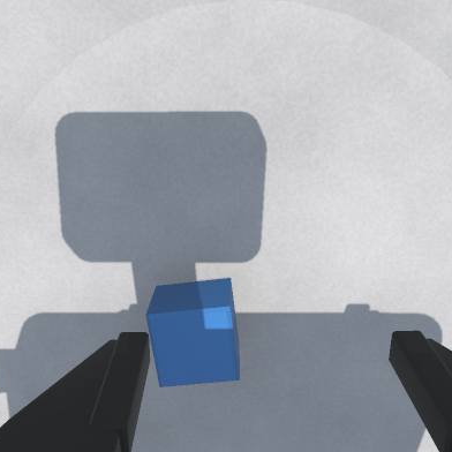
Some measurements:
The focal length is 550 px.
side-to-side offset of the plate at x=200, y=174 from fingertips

Just about 0.6in to the left.

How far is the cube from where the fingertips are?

About 0.8in straight-line.

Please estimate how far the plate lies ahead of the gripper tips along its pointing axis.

Looks like 1.2in.

